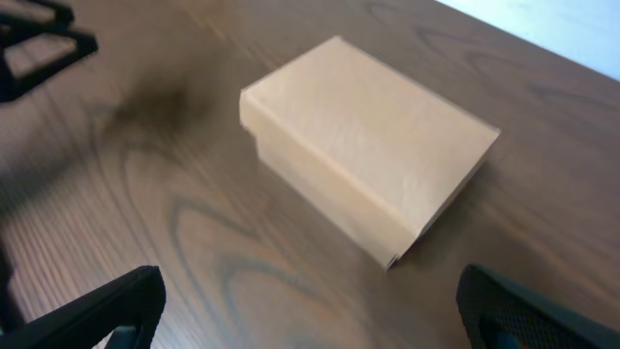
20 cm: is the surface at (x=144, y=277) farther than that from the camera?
no
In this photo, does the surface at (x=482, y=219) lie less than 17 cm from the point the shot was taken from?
no
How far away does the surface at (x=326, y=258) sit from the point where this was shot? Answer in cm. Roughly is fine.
32 cm
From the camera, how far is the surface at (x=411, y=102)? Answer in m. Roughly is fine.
0.29 m
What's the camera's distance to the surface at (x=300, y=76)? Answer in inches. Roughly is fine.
12 in
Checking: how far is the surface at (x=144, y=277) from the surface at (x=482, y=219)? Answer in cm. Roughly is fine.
35 cm
